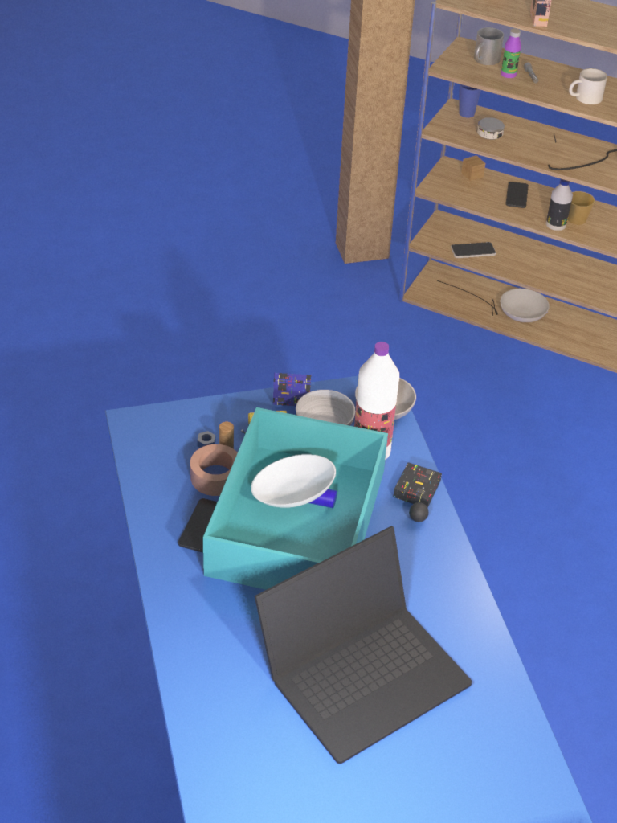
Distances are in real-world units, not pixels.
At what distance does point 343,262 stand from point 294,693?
8.411ft

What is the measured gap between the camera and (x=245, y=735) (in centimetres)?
243.7

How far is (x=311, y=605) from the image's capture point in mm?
2507

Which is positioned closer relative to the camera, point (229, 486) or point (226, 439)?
point (229, 486)

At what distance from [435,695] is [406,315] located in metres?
2.277

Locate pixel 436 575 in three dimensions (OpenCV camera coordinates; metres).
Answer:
(0.268, 0.343, 2.737)

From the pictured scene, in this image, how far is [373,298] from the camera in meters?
4.663

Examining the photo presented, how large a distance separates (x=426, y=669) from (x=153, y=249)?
2655 millimetres

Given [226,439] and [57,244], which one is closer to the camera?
[226,439]

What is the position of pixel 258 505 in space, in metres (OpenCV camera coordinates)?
(-0.110, 0.205, 2.858)

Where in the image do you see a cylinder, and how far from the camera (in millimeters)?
[226,434], 2929 millimeters

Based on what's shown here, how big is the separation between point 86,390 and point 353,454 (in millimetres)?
1571

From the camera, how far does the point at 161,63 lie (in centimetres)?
583.9

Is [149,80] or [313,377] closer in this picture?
[313,377]

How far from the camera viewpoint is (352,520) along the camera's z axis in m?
2.836

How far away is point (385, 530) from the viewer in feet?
8.393

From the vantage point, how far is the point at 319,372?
4.362 meters

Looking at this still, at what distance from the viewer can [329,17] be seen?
6.046 metres
